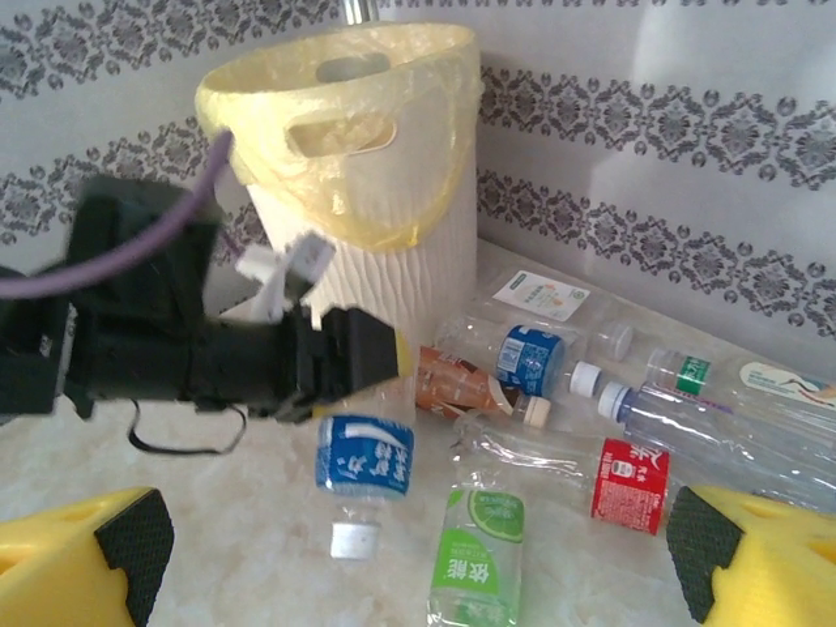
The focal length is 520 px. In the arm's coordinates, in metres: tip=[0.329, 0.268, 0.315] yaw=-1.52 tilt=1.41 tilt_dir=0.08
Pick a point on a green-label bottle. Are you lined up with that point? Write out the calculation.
Green-label bottle: at (477, 562)
Spot straight below the gripper: below the picture
Offset right in the picture ≈ 0.004 m
Offset up in the picture ≈ 0.123 m
Picture right, in the arm's axes = (cos(yaw), sin(yaw)) = (cos(-1.52), sin(-1.52)) = (0.051, -0.999)
Picture up, in the arm's axes = (-sin(yaw), cos(yaw)) = (0.999, 0.051)
Move = offset right · picture right + offset up · picture up = 0.004 · (0.051, -0.999) + 0.123 · (0.999, 0.051) = (0.123, 0.002) m
Goal = tip + move = (0.329, 0.268) + (0.123, 0.002) = (0.452, 0.270) m
Length of the move = √(0.123² + 0.002²) = 0.123 m
Lined up (within 0.02 m)? 0.123 ≥ 0.02, so no
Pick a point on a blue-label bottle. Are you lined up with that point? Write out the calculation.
Blue-label bottle: at (365, 457)
Spot straight below the gripper: below the picture
Offset right in the picture ≈ -0.058 m
Offset up in the picture ≈ 0.157 m
Picture right, in the arm's axes = (cos(yaw), sin(yaw)) = (cos(-1.52), sin(-1.52)) = (0.051, -0.999)
Picture up, in the arm's axes = (-sin(yaw), cos(yaw)) = (0.999, 0.051)
Move = offset right · picture right + offset up · picture up = -0.058 · (0.051, -0.999) + 0.157 · (0.999, 0.051) = (0.154, 0.066) m
Goal = tip + move = (0.329, 0.268) + (0.154, 0.066) = (0.483, 0.334) m
Length of the move = √(0.154² + 0.066²) = 0.168 m
Lined up (within 0.02 m)? 0.168 ≥ 0.02, so no
